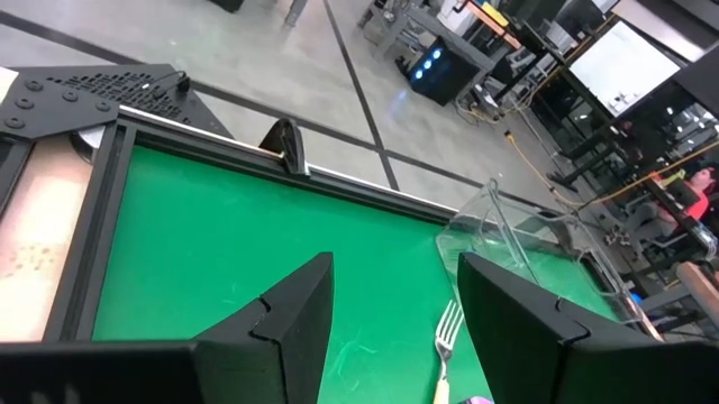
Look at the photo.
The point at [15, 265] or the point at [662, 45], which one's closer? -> the point at [15, 265]
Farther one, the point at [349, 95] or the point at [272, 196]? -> the point at [349, 95]
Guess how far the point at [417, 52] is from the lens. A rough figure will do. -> 11 feet
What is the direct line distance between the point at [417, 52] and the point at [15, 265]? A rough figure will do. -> 12 feet
